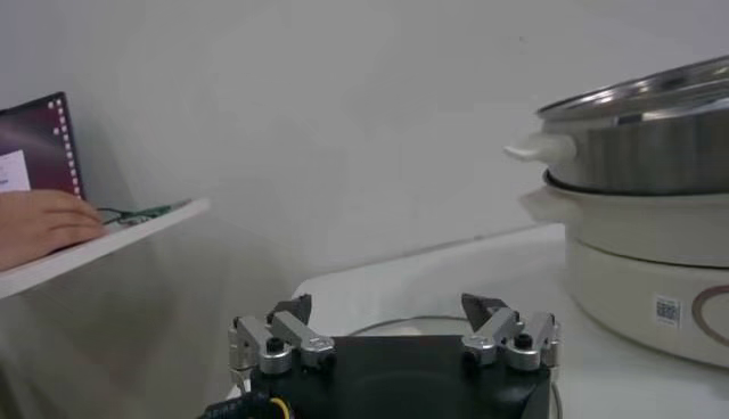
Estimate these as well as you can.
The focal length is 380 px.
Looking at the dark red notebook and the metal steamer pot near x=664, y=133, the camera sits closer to the metal steamer pot.
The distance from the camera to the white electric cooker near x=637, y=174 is twenty-eight centimetres.
